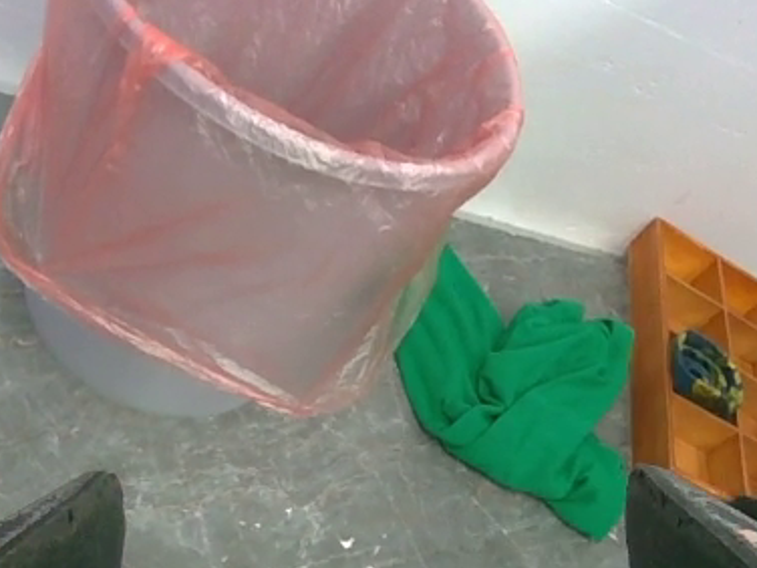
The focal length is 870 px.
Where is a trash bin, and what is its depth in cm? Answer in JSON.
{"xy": [264, 117], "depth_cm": 35.5}
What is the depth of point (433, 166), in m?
0.392
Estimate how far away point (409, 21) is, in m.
0.524
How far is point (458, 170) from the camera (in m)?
0.400
